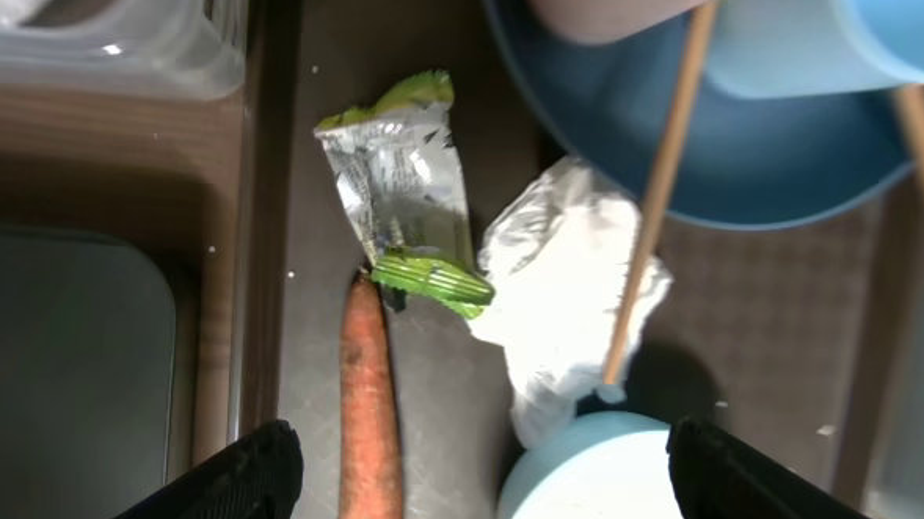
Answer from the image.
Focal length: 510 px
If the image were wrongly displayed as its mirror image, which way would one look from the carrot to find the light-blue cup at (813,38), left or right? left
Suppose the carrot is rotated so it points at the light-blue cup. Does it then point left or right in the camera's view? right
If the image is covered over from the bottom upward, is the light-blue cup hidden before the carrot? no
